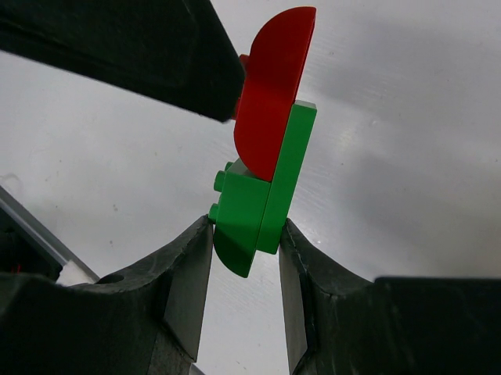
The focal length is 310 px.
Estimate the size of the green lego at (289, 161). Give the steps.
True size ≈ 6.1 cm
Edge pixels: (265, 252), (306, 103)
Size in pixels = √((306 - 265)² + (252 - 103)²) = 155 px
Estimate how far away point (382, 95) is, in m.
0.237
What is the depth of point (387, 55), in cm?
23.7
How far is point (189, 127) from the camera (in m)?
0.312
